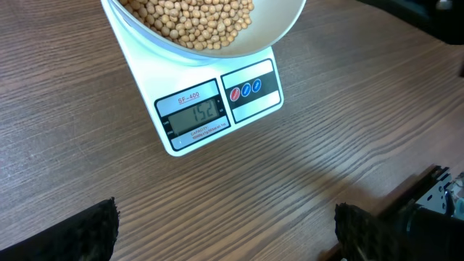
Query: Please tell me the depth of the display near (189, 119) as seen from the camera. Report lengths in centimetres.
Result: 23.9 centimetres
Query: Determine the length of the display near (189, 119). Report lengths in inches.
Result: 1.9 inches
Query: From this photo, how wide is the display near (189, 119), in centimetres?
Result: 2.1 centimetres
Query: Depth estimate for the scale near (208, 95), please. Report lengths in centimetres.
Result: 24.3 centimetres
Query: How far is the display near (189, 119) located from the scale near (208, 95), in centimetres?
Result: 3.1 centimetres
